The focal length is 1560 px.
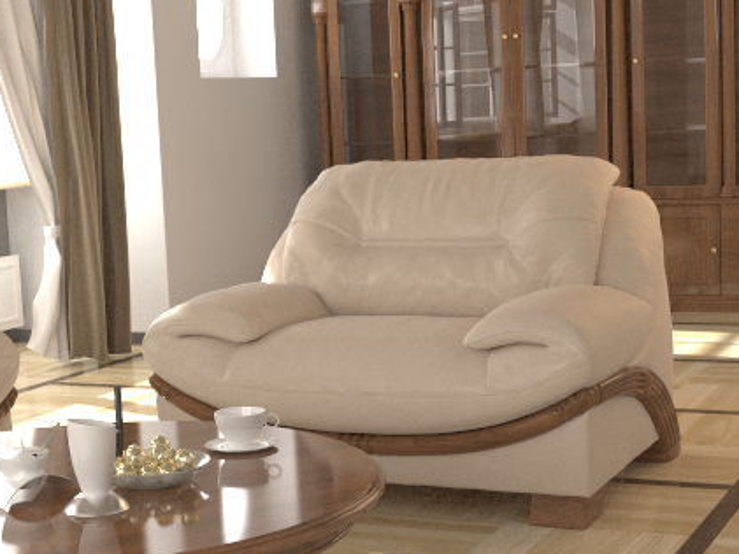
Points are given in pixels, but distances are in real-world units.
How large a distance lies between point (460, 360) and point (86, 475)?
4.90 ft

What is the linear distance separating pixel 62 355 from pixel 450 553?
3.44 m

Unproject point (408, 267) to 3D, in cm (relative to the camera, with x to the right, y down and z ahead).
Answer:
(11, -3, 454)

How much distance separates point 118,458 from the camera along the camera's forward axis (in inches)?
113

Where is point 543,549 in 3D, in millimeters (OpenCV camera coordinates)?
(414, 652, 3730)

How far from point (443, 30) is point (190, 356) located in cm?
419

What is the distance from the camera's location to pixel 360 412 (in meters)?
4.06

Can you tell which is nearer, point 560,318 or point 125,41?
point 560,318

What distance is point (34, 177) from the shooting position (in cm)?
661

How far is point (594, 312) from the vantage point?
3.97 m

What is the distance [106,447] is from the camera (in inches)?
105

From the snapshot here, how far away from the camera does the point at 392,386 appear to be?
4013 millimetres

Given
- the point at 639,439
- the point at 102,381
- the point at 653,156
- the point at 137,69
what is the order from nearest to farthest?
the point at 639,439 → the point at 102,381 → the point at 137,69 → the point at 653,156

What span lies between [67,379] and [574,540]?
10.4 ft

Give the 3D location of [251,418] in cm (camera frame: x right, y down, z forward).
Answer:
(-24, 28, 311)

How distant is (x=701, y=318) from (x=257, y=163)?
7.74 feet

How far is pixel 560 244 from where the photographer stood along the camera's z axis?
14.4ft

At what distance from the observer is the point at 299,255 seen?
4.72m

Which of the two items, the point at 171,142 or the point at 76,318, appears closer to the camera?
the point at 76,318

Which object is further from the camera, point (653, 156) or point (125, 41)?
point (653, 156)

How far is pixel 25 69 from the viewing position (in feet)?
21.3

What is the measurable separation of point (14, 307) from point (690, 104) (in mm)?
3405

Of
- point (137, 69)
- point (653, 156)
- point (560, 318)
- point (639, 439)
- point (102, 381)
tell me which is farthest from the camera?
point (653, 156)
